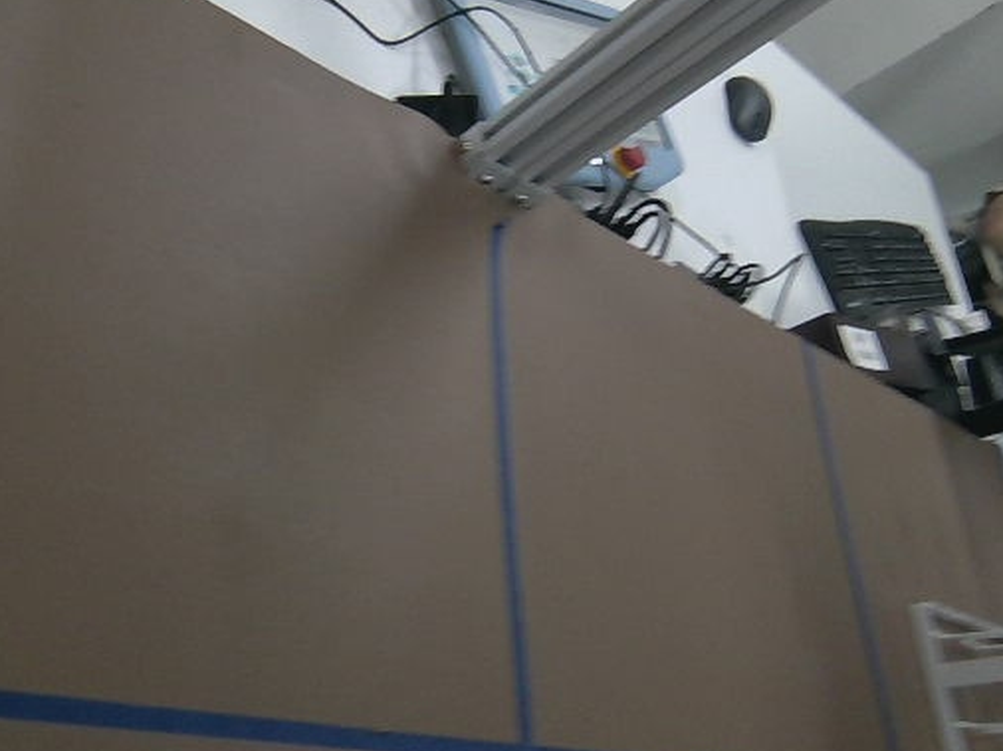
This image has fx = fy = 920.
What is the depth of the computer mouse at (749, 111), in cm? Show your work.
True size: about 8.8 cm
Edge pixels: (749, 78), (749, 141)
Size in pixels = 141 - 78 = 63 px
Distance from the camera = focal length * true size / size in pixels = 920 * 8.8 / 63 = 128.5 cm
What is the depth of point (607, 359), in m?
0.675
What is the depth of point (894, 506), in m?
0.901
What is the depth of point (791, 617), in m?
0.717
